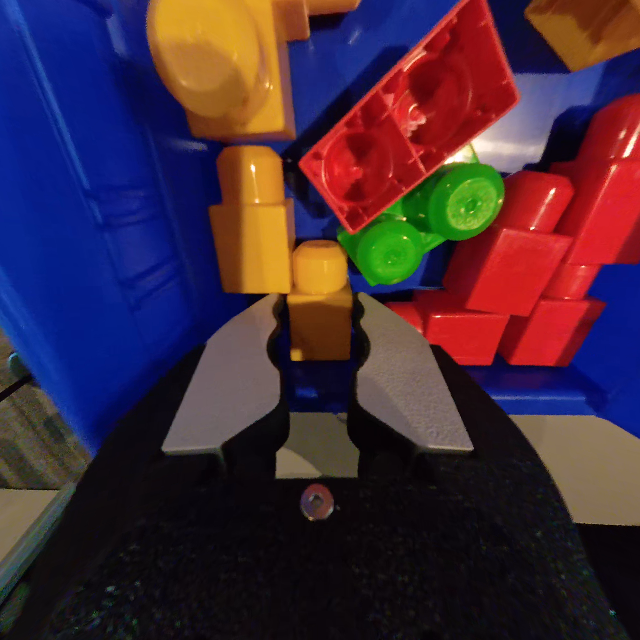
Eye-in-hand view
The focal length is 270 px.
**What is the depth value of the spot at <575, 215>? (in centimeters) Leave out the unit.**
10.9

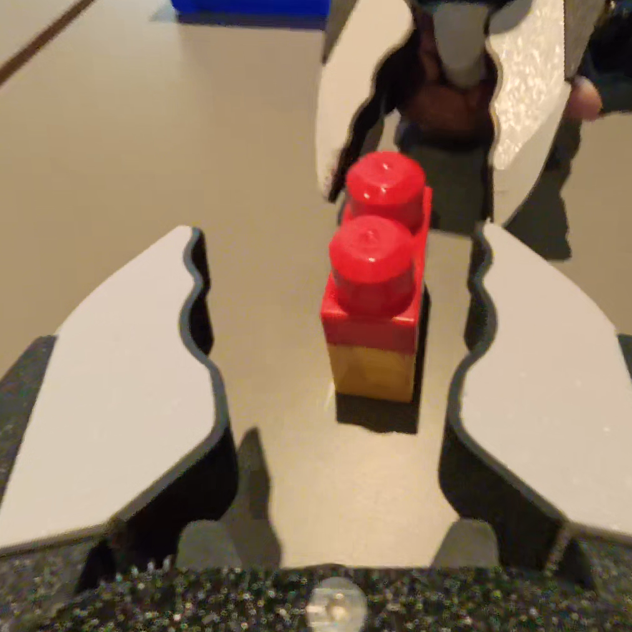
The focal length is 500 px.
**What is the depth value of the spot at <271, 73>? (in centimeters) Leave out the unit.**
34.9

